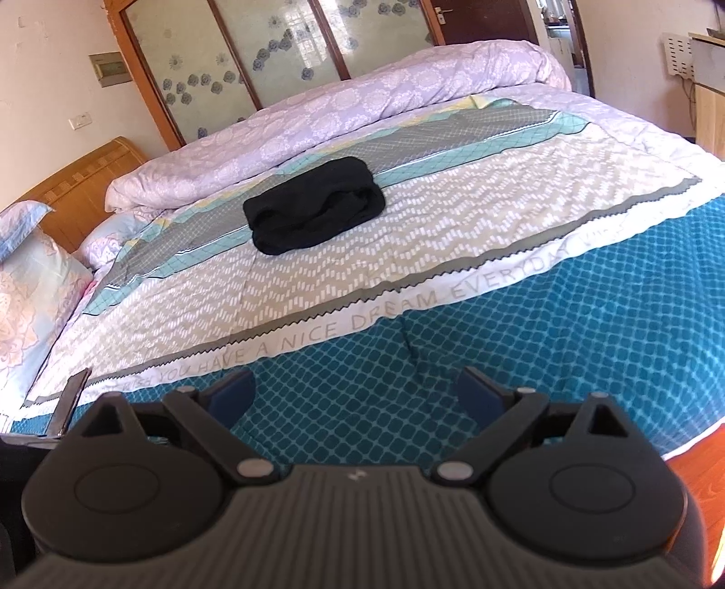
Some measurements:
> What's the depth to the rolled lilac duvet @ column 340, row 114? A rough figure will do.
about 98 centimeters
> What's the depth to the wooden headboard @ column 86, row 176? A rough figure will do.
about 120 centimeters
> What's the depth to pixel column 187, row 430? A rough figure will do.
about 7 centimeters
> What's the depth to pixel column 418, row 261? A rough figure will do.
about 36 centimeters
> What's the depth to pixel column 555, row 368? A rough figure will do.
about 20 centimeters
> What's the depth to pixel column 297, row 110? A rough figure will do.
about 107 centimeters
> What distance is there between the rolled lilac duvet @ column 340, row 114 and pixel column 297, row 110? A rough figure will do.
about 20 centimeters
